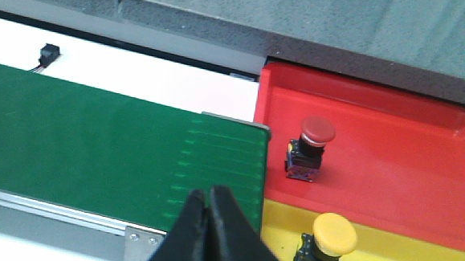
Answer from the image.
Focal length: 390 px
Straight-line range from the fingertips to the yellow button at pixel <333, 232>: 257 mm.
